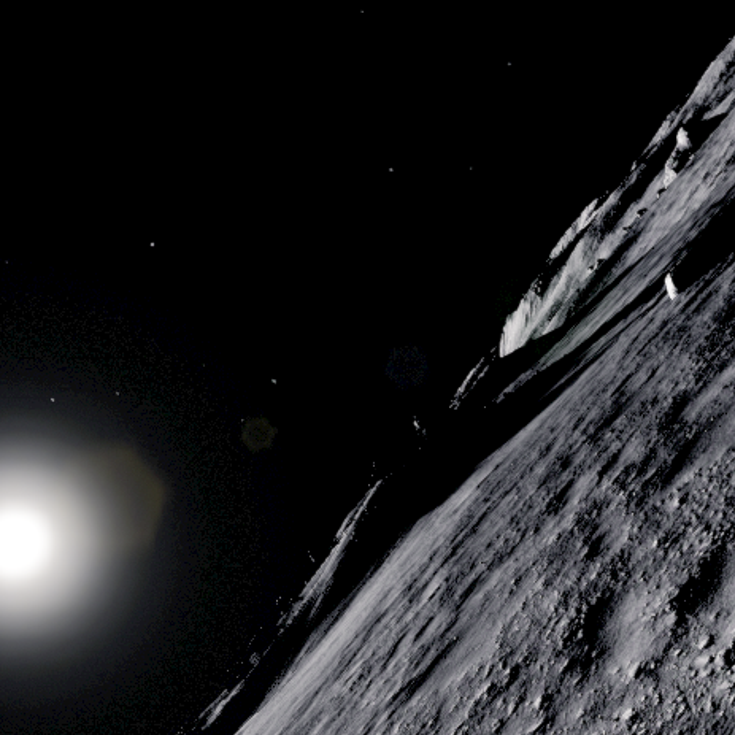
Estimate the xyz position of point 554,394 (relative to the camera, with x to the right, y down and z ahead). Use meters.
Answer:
(6.78, 1.11, 19.32)

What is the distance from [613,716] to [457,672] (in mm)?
2952

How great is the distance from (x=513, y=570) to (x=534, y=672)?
280cm

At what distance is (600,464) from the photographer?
26.5 ft

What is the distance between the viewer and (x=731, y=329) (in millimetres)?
8335

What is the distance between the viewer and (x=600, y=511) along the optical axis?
21.2ft

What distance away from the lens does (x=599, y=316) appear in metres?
33.6

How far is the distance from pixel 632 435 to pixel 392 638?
19.4ft

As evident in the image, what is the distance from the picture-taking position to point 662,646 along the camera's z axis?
353cm

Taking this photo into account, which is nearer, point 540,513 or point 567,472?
point 540,513

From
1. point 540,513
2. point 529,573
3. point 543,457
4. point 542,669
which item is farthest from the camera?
point 543,457

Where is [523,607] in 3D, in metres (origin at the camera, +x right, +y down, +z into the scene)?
(1.81, 2.85, 5.96)

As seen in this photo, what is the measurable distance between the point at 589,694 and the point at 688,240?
1139 inches

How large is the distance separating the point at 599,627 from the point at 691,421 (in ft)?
10.9

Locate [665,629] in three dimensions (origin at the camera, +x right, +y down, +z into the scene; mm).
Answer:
(2093, 1872, 3660)

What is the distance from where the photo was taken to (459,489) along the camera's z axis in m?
19.5

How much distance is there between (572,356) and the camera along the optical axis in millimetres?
25840

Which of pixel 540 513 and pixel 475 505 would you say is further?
pixel 475 505

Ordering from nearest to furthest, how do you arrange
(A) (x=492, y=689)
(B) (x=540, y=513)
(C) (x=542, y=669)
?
(C) (x=542, y=669), (A) (x=492, y=689), (B) (x=540, y=513)

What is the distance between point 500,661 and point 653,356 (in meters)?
8.07

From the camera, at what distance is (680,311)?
504 inches

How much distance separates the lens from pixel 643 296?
73.7ft
